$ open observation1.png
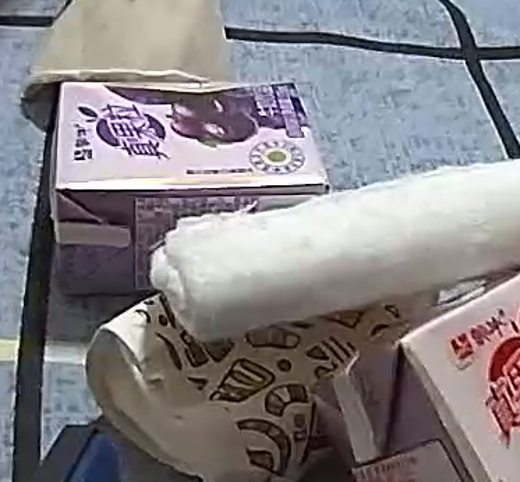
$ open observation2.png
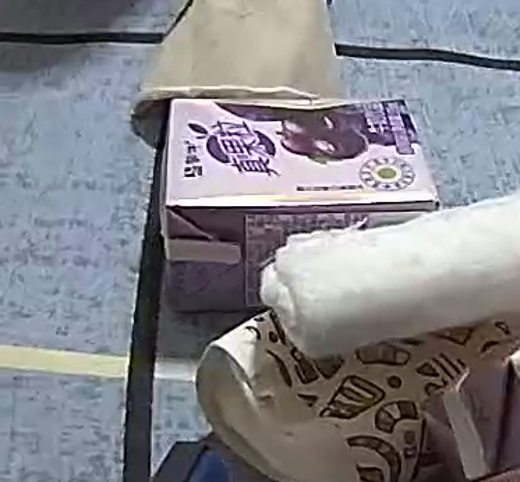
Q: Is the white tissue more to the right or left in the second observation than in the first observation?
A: right
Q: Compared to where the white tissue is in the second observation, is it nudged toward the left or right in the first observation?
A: left
